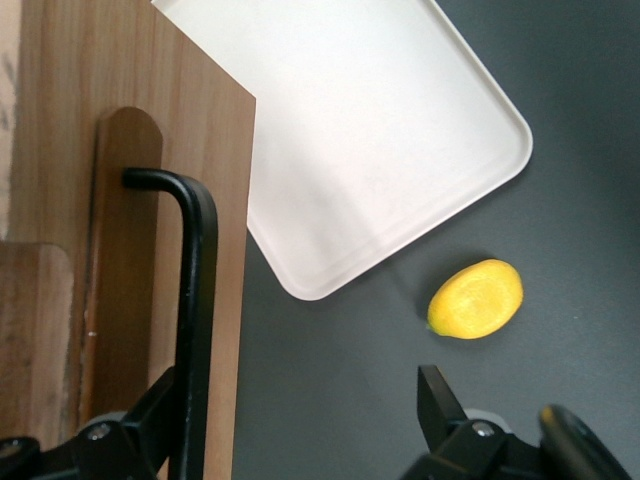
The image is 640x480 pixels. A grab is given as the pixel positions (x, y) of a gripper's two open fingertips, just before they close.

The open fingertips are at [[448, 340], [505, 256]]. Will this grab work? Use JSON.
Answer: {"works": true}

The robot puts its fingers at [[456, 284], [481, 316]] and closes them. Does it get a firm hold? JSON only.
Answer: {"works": false, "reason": "too_narrow"}

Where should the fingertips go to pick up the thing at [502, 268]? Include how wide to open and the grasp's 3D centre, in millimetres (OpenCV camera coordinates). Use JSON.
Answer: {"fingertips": [[443, 266], [497, 333]], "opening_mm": 74, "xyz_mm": [130, 52, 343]}

